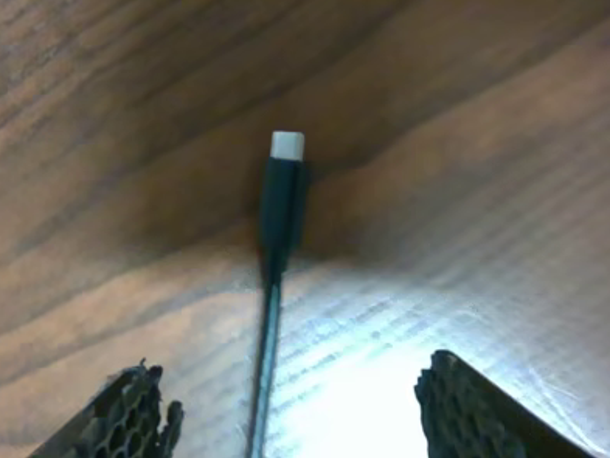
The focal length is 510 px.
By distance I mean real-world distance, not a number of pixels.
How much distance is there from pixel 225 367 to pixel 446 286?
2.52 inches

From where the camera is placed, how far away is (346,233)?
0.134m

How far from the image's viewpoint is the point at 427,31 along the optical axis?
126 millimetres

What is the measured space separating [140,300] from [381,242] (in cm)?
6.8

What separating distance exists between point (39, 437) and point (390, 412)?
4.07 inches

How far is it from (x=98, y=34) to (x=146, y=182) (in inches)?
1.60

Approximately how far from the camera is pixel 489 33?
0.411 ft

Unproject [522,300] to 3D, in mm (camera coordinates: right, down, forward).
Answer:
(56, 19, 135)

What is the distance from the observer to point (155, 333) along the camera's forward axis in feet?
0.459

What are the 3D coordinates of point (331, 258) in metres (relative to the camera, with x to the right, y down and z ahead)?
(0.007, 0.008, 0.135)

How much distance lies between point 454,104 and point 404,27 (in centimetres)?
2.3

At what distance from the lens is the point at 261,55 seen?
0.128 meters

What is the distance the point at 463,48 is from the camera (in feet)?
0.413

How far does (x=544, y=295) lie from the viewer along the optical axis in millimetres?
134

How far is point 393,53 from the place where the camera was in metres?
0.127

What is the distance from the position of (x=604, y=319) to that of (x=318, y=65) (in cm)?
9.9

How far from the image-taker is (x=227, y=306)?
138mm

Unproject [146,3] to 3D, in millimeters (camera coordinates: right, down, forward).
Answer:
(-41, -59, 127)
